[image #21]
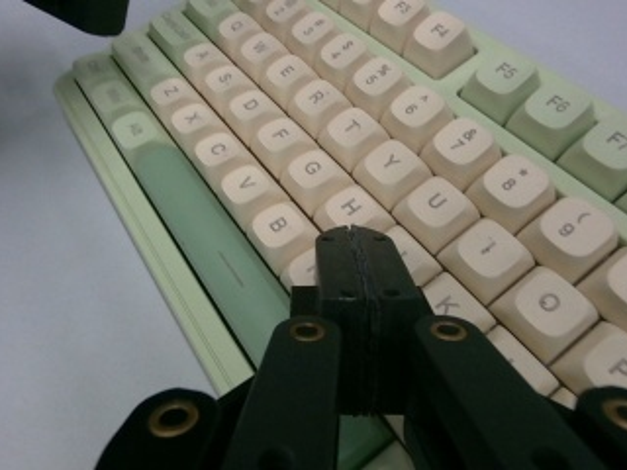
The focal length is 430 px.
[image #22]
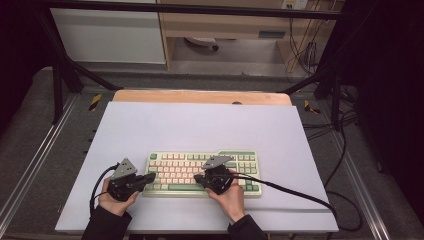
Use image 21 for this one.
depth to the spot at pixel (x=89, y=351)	14 cm
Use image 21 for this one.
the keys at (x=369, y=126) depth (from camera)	13 cm
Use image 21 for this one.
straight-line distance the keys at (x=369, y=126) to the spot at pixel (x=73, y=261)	12 cm
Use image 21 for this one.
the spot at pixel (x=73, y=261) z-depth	16 cm
